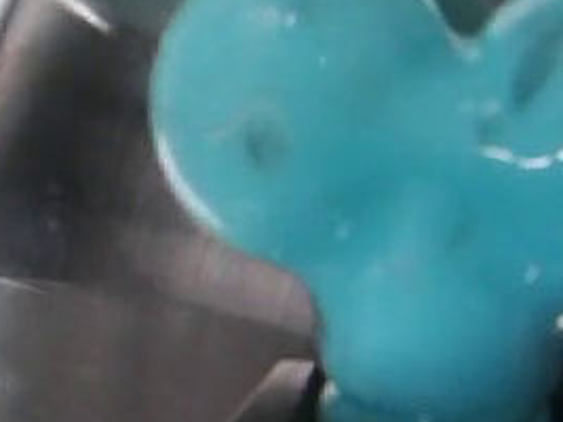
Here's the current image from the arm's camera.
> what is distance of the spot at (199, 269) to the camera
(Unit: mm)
133 mm
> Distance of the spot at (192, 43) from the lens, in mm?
96 mm
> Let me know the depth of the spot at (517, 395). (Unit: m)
0.100 m
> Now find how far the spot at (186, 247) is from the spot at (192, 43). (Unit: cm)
4.1 cm
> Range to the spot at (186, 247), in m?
0.132 m
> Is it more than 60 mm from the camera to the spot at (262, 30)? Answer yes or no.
Yes
